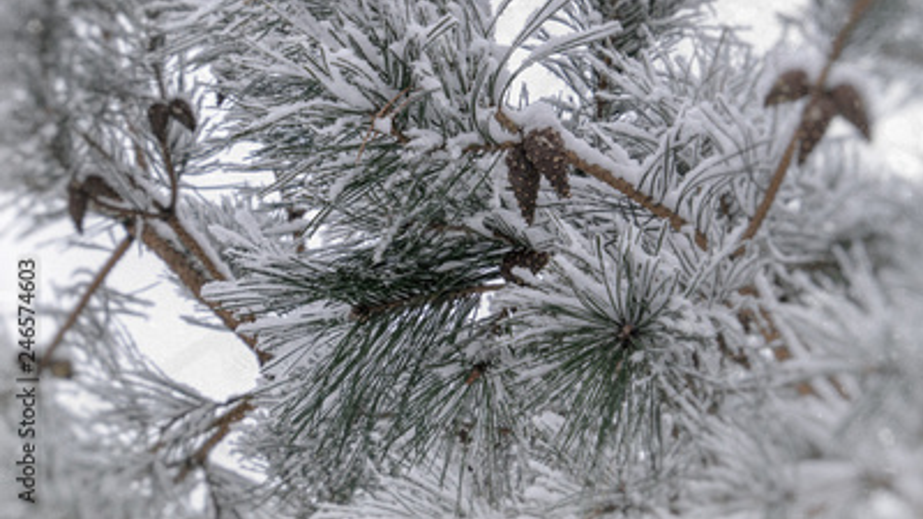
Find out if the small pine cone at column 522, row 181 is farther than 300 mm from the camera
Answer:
Yes.
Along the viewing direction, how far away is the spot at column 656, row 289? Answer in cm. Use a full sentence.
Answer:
The distance between the lens and the spot at column 656, row 289 is 55.2 cm.
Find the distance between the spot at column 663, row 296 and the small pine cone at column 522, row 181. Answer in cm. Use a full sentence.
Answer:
Between the spot at column 663, row 296 and the small pine cone at column 522, row 181, the distance is 9.8 cm.
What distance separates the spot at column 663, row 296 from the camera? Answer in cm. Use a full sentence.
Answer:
The camera sees the spot at column 663, row 296 at a depth of 55.1 cm.
